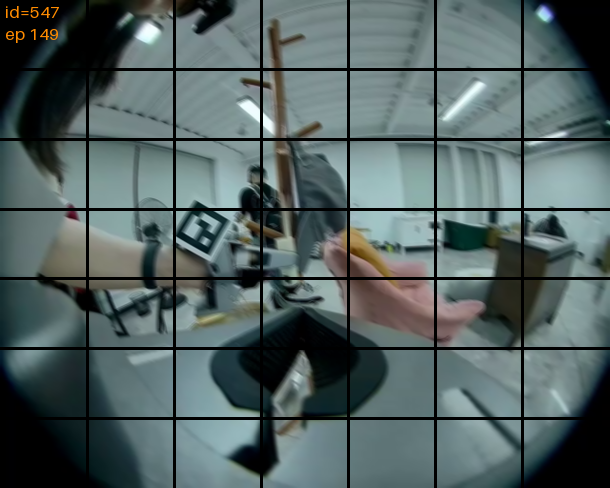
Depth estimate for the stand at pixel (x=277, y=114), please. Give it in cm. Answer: Roughly 26 centimeters from the viewpoint.
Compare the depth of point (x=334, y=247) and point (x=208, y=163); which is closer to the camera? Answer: That would be point (x=334, y=247).
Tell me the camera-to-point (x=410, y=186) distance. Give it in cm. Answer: Maybe 276 centimeters.
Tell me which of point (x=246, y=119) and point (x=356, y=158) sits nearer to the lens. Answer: Pretty sure it's point (x=246, y=119).
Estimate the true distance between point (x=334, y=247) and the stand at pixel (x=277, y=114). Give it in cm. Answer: 39 centimeters
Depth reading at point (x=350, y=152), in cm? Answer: 295 centimeters or so.
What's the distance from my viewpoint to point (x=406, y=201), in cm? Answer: That's 284 centimeters.
